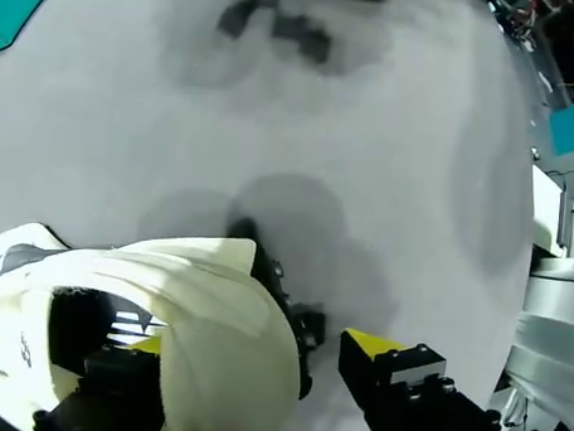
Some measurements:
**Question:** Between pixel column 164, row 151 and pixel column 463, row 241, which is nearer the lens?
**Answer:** pixel column 164, row 151

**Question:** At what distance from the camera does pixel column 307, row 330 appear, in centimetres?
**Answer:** 15.2 cm

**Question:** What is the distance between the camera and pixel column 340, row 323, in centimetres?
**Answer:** 15.5 cm

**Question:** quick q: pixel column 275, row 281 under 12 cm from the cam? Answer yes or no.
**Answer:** no

